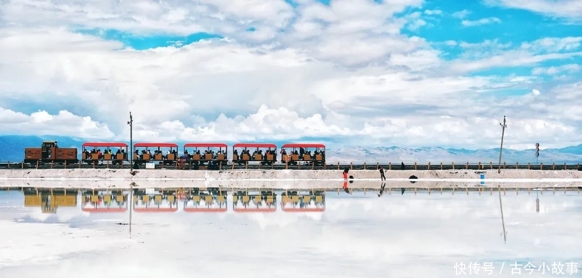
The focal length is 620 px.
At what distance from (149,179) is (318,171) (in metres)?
21.0

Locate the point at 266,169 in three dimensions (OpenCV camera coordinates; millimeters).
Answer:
(-3140, 3899, 79312)

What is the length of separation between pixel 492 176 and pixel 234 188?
37.8m

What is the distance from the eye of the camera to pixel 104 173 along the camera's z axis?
77.1 m

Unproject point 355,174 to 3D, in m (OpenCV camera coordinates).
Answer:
(8.08, 4.43, 77.69)

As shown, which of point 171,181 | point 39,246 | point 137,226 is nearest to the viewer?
point 39,246

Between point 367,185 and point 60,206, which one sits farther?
point 367,185

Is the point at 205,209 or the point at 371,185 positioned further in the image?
the point at 371,185

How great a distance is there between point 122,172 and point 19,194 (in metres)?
27.7

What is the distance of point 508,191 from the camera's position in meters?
53.5

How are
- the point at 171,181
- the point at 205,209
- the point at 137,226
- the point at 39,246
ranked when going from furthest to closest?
the point at 171,181 > the point at 205,209 > the point at 137,226 > the point at 39,246

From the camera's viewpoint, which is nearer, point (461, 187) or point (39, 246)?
point (39, 246)

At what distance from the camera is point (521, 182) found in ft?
235

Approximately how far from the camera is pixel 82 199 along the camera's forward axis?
43812mm

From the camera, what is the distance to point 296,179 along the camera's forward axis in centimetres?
7719

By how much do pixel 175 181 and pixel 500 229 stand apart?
163 ft

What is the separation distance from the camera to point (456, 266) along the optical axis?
18.5 m

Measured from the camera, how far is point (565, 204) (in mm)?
39406

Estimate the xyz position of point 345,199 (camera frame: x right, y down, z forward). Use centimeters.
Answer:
(384, 426, 4353)

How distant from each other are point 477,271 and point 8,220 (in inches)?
895

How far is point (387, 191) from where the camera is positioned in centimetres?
5312

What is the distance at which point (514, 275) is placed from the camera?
1734 centimetres

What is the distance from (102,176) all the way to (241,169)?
17.3 meters
